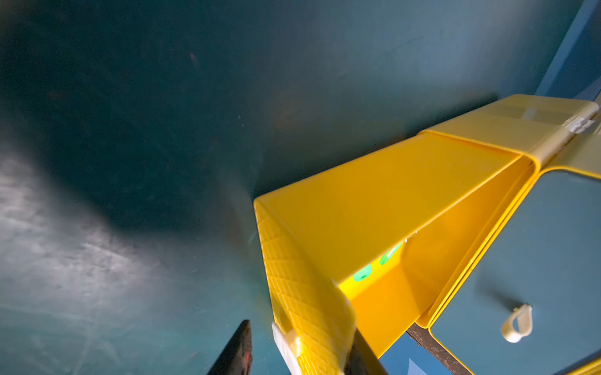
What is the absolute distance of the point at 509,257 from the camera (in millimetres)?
148

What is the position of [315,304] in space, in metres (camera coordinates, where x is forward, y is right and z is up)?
(0.079, 0.007, -0.037)

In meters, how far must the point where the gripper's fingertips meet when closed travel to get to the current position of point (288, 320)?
0.030

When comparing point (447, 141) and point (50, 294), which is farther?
point (447, 141)

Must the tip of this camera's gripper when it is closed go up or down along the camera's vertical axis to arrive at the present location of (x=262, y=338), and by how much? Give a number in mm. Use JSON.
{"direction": "down", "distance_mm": 59}

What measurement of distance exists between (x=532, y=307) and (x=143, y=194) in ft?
0.774

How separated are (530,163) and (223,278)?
19.2 cm

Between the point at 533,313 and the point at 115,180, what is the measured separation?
24.5 centimetres

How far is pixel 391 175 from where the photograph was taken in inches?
4.28

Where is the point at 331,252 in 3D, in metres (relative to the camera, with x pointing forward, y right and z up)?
(0.072, 0.012, -0.017)

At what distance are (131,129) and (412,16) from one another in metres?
0.138

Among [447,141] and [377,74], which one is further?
[447,141]

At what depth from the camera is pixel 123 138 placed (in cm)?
6.4

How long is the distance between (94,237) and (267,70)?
0.082 meters

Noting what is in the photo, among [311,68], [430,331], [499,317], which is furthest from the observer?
[430,331]

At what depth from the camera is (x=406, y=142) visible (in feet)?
0.460

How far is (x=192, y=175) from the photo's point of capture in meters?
0.081

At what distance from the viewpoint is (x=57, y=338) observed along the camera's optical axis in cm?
7.9

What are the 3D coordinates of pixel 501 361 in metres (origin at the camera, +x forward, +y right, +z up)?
(0.167, 0.164, -0.121)

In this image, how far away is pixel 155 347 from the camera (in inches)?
4.36

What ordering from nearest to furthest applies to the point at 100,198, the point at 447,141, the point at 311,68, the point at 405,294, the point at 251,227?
the point at 100,198 → the point at 311,68 → the point at 251,227 → the point at 447,141 → the point at 405,294

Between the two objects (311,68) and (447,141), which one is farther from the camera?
(447,141)

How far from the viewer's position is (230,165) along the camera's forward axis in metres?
0.088

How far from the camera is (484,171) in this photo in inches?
4.18

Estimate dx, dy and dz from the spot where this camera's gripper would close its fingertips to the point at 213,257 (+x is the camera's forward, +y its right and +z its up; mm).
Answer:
(10, -42, 23)

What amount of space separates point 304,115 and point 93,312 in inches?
4.58

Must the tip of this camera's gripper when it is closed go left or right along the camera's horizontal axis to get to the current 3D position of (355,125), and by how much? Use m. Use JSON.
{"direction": "right", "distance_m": 0.034}
